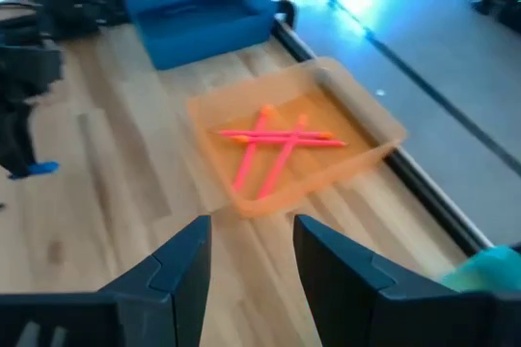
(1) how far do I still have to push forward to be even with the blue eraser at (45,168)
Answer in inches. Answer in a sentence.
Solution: Along the tool axis, the blue eraser at (45,168) sits beyond the tool tip by 10 inches.
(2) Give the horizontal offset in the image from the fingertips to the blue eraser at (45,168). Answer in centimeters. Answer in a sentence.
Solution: In the left-right direction, the blue eraser at (45,168) is displaced from the claw by 22 centimeters left.
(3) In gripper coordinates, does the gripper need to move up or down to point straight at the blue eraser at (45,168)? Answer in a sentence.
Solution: To aim directly at the blue eraser at (45,168), the end effector must shift, in its own frame, down.
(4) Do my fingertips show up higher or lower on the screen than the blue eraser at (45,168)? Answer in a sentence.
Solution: The fingertips are lower in the frame.
